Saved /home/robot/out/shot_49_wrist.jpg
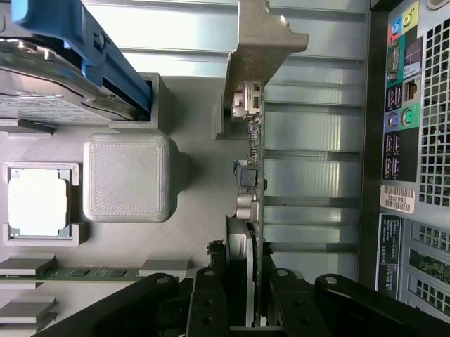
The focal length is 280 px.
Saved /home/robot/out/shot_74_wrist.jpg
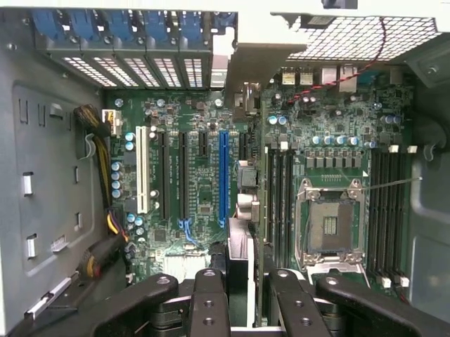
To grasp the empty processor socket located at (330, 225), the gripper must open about 4.7 cm.
